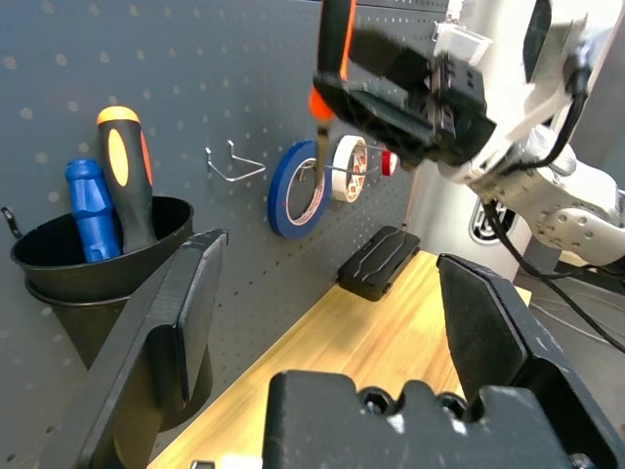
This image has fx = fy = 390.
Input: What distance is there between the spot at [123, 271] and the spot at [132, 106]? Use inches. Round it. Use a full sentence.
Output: Between the spot at [123, 271] and the spot at [132, 106], the distance is 5 inches.
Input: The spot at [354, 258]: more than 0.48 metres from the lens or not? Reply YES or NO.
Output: YES.
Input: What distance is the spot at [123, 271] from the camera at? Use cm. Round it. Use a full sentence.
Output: The distance between the lens and the spot at [123, 271] is 21 centimetres.
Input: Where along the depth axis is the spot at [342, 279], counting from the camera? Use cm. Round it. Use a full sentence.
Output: The spot at [342, 279] sits 64 centimetres from the camera.
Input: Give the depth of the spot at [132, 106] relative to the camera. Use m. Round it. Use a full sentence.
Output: The camera sees the spot at [132, 106] at a depth of 0.26 metres.
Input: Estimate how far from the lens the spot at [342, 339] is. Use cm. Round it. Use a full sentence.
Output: The distance from the camera to the spot at [342, 339] is 56 centimetres.
